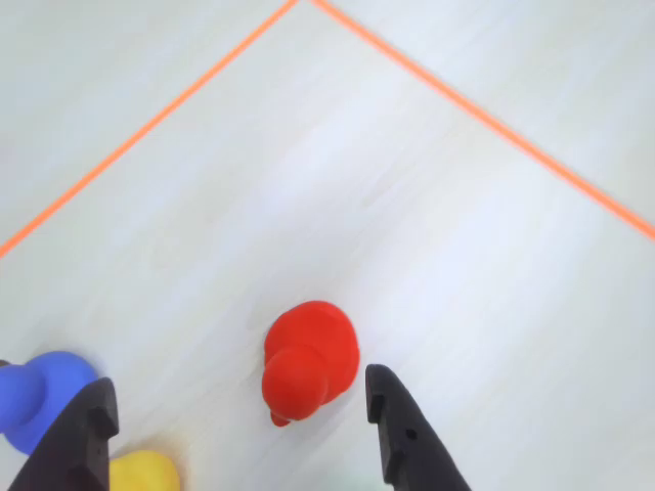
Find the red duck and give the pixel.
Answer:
(307, 360)

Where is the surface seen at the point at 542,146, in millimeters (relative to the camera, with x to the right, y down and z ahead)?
(180, -90, 263)

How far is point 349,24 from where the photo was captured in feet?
1.025

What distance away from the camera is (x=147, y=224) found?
0.896 feet

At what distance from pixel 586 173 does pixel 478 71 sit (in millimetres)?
115

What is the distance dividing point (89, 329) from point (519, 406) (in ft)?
0.913

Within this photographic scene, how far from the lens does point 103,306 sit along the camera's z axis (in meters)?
0.255

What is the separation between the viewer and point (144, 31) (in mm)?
324

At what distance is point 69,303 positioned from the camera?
25.7cm

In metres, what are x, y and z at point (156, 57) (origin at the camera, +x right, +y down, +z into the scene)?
(-0.125, -0.185, 0.312)

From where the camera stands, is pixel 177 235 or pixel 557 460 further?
pixel 177 235

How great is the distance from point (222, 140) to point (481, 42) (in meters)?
0.230

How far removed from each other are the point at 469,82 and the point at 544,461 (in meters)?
0.270

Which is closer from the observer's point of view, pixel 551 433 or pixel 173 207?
pixel 551 433

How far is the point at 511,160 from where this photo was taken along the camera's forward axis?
0.874ft

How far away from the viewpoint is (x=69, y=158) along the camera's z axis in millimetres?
286

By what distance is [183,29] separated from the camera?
1.051ft
